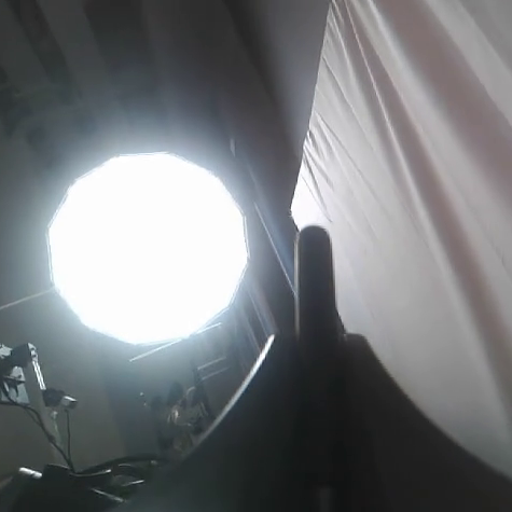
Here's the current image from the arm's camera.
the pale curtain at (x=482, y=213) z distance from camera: 0.83 meters
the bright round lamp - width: 0.87 meters
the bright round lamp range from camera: 2.53 meters
